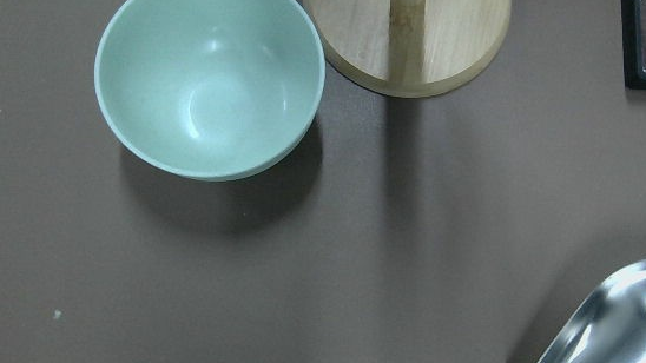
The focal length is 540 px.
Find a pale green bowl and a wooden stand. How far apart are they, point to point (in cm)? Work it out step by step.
Pale green bowl: at (210, 65), depth: about 36.9 cm
Wooden stand: at (407, 37), depth: about 38.3 cm
Offset across the image: about 13.6 cm
Depth offset = 38.3 - 36.9 = 1.4 cm
Total distance = sqrt(offset across the image^2 + depth offset^2) = sqrt(13.6^2 + 1.4^2) = 13.7 cm
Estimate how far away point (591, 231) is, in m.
0.380
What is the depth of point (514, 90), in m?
0.393
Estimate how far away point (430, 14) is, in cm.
38.7
